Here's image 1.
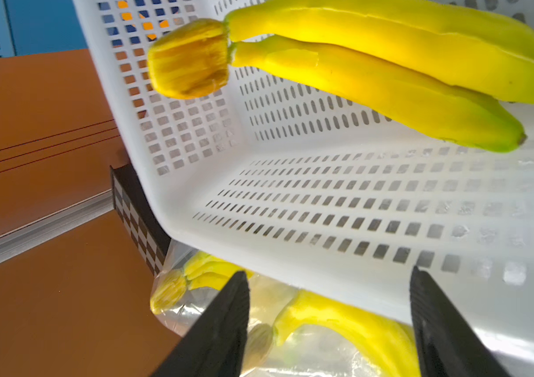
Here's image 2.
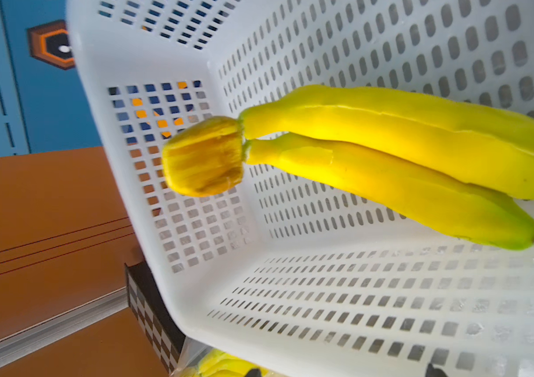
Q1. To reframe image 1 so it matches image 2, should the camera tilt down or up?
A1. up

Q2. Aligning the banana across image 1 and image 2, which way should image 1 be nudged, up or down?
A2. down

